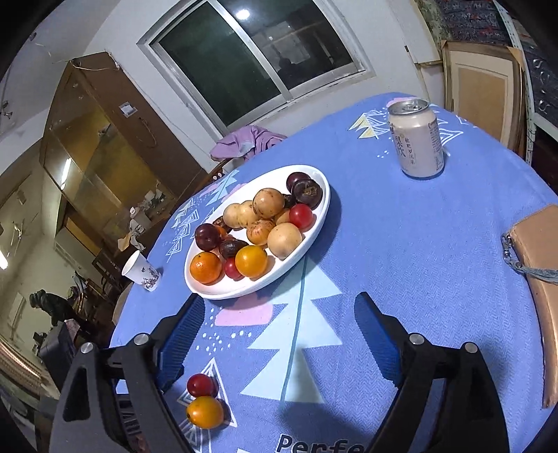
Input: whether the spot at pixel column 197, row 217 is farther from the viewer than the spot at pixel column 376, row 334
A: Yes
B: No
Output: A: Yes
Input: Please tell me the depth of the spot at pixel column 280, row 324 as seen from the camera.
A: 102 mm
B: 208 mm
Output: B: 208 mm
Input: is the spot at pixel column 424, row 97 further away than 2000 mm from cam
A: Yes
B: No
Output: B: No
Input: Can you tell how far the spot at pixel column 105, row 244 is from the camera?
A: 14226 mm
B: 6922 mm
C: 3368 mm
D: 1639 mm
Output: D: 1639 mm
